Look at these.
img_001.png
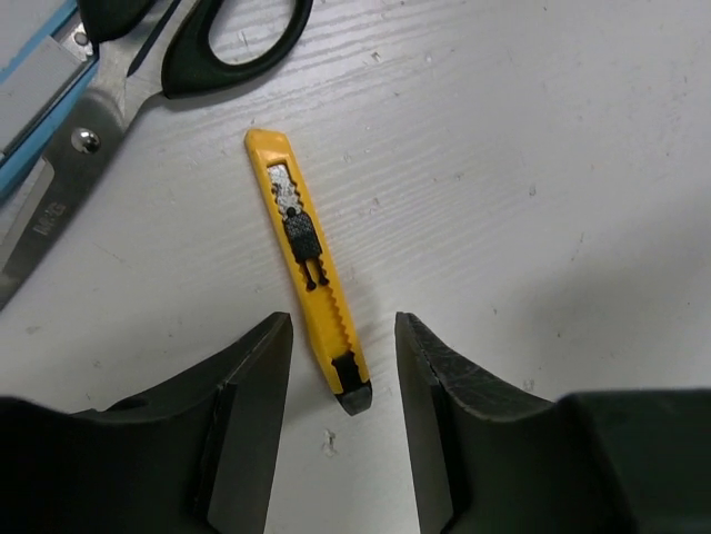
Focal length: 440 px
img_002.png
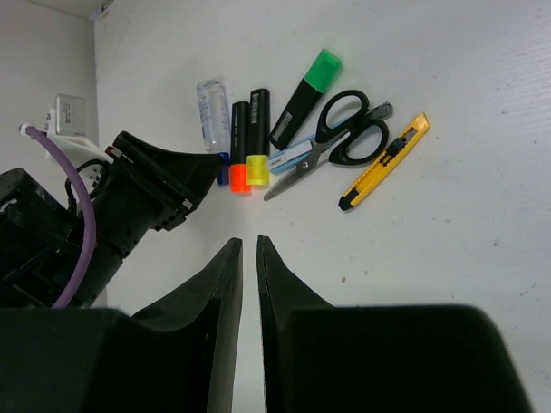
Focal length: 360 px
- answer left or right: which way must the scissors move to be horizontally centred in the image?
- left
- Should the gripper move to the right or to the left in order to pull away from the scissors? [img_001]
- right
